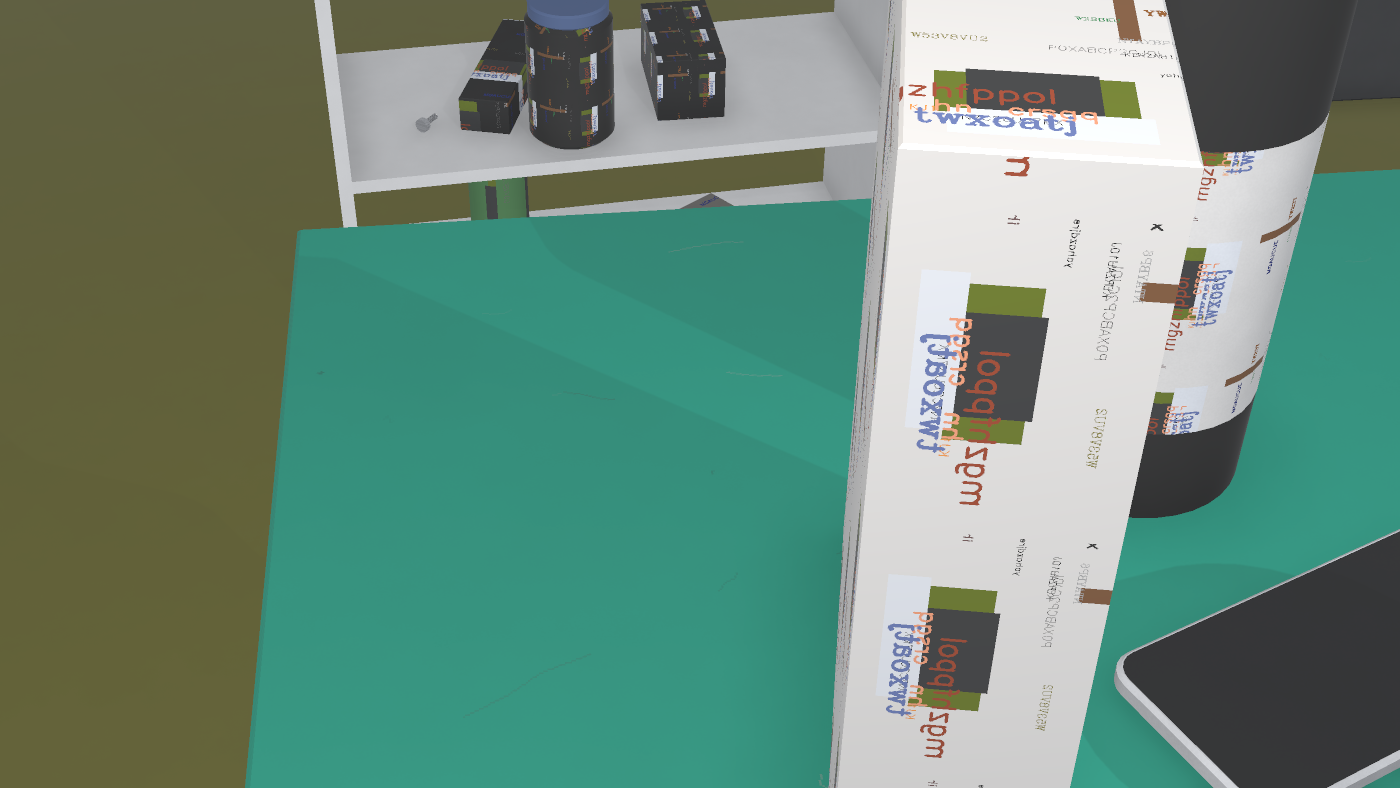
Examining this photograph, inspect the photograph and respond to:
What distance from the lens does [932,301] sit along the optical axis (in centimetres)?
33.7

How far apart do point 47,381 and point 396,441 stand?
1.302m

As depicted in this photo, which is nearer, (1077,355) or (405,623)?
(1077,355)

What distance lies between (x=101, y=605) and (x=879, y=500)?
1375 millimetres

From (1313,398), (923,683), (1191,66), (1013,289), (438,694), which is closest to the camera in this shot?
(1013,289)

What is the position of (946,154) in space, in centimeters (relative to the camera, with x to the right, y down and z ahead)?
(4.4, -4.3, 31.7)

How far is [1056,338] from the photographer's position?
339 mm

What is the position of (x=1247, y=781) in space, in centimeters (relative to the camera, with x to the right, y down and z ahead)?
(16.9, 12.0, 55.2)

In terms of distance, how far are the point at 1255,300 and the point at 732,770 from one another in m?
0.238

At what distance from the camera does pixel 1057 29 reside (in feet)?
1.161

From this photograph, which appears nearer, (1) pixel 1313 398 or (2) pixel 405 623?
(2) pixel 405 623

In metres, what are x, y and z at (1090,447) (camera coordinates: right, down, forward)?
(0.077, 0.011, 0.354)

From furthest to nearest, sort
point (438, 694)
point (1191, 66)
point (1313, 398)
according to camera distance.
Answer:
point (1313, 398) > point (438, 694) > point (1191, 66)

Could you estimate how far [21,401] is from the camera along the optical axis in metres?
1.836

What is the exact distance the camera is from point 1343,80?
7.737 ft

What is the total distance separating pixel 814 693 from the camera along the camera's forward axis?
58.9 cm

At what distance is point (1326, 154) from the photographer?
7.447ft

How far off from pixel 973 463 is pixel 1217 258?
0.264 meters

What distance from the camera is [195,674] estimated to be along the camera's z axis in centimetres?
154.2

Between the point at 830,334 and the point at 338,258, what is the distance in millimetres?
220

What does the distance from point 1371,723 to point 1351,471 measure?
0.456ft

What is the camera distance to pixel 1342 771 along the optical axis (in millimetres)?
556

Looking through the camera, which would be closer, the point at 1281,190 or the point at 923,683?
the point at 923,683
